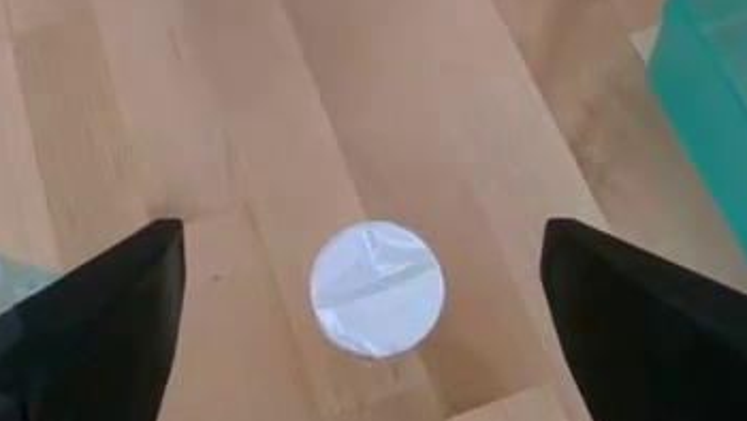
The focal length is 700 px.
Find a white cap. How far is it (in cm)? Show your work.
Location: (376, 268)
Opposite edges: (377, 223), (377, 357)
Apparent size = 357 - 223 = 134 px
Actual size ~ 4.5 cm
Depth = focal length * actual size / apparent size = 700 * 4.5 / 134 = 23.5 cm
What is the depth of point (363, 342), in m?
0.231
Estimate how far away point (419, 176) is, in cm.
31.5
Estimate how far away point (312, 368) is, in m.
0.295
